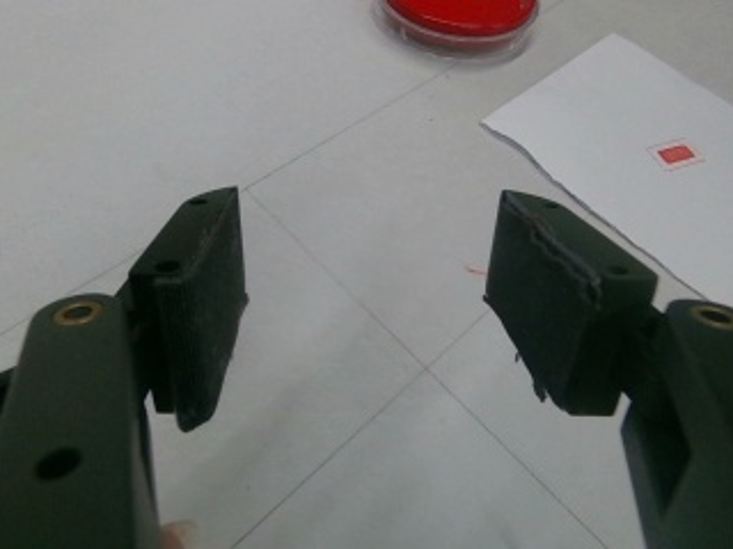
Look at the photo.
Which is more close to camera, the spot at pixel (51, 188) or the spot at pixel (159, 316)?
spot at pixel (159, 316)
Depth-wise, the spot at pixel (223, 394) or the spot at pixel (621, 172): which comes first?
spot at pixel (223, 394)
The spot at pixel (427, 35) or the spot at pixel (505, 506): which one is nearer the camera?
spot at pixel (505, 506)
Could you estimate how far the spot at pixel (335, 513) is from the camera, in metres?
0.131
